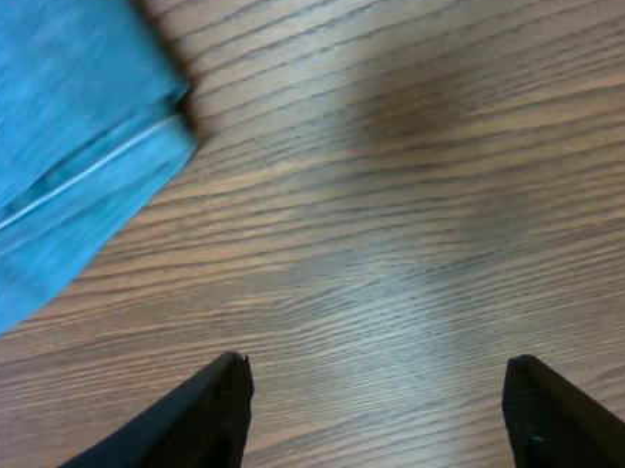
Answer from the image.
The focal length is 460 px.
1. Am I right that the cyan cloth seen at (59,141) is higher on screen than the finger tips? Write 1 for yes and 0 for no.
1
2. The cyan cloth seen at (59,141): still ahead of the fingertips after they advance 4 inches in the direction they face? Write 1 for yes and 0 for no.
1
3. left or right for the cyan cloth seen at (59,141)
left
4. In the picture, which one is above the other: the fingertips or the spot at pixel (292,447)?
the fingertips
